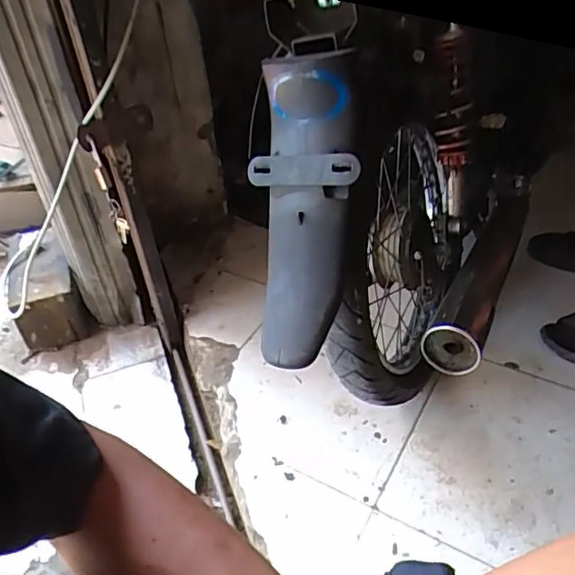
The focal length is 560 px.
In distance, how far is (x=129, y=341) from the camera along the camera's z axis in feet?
4.265

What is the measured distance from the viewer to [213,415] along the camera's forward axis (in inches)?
44.40

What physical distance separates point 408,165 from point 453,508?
1.893ft

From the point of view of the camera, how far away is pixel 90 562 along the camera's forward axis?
30.6 centimetres

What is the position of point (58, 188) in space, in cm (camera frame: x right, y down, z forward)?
(-42.5, -18.4, 103.7)

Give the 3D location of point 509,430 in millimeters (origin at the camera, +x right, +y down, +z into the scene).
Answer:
(387, 249, 974)

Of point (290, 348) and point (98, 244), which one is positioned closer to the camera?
point (290, 348)

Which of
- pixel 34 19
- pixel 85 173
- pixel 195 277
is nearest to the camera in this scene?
pixel 34 19

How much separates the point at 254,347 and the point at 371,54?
0.680 m

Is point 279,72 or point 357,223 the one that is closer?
point 279,72

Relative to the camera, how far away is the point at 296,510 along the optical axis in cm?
90.9

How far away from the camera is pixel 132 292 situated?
49.22 inches

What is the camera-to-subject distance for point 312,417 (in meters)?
1.039

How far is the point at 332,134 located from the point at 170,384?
73.3cm

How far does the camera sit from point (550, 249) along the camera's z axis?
4.135ft

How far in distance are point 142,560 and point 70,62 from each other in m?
0.861

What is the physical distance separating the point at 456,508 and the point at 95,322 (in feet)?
2.890

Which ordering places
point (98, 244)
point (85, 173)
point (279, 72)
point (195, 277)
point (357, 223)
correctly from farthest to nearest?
point (195, 277), point (98, 244), point (85, 173), point (357, 223), point (279, 72)

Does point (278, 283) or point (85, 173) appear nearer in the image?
point (278, 283)

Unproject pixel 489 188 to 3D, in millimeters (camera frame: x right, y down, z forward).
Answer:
(385, -189, 1064)

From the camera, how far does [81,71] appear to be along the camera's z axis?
0.901 meters

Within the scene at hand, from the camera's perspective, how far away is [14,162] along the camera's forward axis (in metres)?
1.430

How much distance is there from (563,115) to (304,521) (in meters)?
0.959
